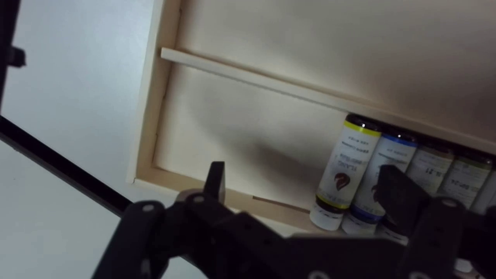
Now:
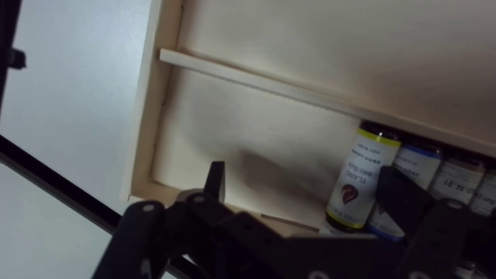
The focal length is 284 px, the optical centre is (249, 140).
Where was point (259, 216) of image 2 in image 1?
[252, 198]
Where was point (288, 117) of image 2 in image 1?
[280, 110]
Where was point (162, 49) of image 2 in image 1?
[163, 48]
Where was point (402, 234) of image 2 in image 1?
[383, 213]
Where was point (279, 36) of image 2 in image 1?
[271, 35]
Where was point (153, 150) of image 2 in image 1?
[156, 140]
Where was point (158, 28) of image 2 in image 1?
[160, 29]
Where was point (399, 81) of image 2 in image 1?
[380, 76]
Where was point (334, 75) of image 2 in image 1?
[321, 70]
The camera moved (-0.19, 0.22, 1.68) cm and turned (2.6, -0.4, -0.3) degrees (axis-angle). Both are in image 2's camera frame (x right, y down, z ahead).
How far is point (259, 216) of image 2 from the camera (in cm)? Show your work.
Match in image 1: (252, 198)
Lens distortion: small
Corrected for the turn = (252, 198) rotated by (-2.6, 0.4, 0.3) degrees = (254, 212)
Disparity in x = 254 - 259 = -5 px, too small to triangulate
Depth by eye: about 19.5 cm
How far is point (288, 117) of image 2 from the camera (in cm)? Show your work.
Match in image 1: (280, 110)
Lens distortion: small
Corrected for the turn = (280, 110) rotated by (-2.6, 0.4, 0.3) degrees = (282, 123)
Disparity in x = 282 - 288 = -6 px, too small to triangulate
Depth by eye: about 17.9 cm
